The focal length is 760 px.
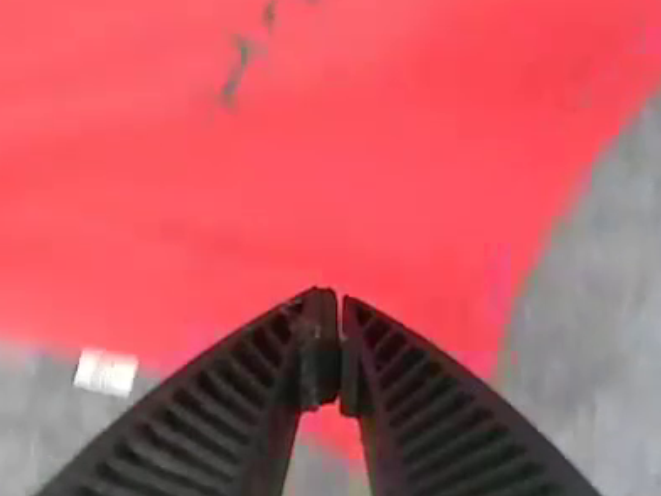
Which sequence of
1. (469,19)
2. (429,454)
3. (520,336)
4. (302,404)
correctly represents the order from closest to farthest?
1. (429,454)
2. (302,404)
3. (469,19)
4. (520,336)

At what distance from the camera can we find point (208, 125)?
18.6cm

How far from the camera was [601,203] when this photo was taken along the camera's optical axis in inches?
7.58

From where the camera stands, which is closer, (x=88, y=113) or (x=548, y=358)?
(x=88, y=113)

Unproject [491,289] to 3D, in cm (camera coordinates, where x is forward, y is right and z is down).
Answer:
(20.2, 4.3, 1.1)

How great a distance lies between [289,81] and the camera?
0.599 feet

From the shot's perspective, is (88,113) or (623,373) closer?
(88,113)

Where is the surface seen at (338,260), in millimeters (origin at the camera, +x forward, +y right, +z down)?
(199, 2, 3)

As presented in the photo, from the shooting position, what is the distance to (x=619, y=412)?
0.216 m

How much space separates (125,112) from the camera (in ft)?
0.606

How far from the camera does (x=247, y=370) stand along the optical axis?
0.378 feet

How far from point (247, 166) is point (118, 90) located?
3.5cm

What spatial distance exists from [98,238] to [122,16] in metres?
0.056

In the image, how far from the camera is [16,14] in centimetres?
17.7

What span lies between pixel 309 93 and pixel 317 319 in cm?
7.5

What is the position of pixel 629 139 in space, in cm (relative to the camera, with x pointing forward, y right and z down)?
(18.6, 7.6, -2.7)

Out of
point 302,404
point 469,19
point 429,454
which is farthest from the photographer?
point 469,19

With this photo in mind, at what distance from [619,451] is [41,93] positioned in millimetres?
183

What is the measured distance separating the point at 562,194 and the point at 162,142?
0.333 ft

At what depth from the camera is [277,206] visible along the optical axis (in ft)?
0.636

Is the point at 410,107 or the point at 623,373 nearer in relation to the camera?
the point at 410,107

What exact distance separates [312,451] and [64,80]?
0.389 feet

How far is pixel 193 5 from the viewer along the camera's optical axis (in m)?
0.176
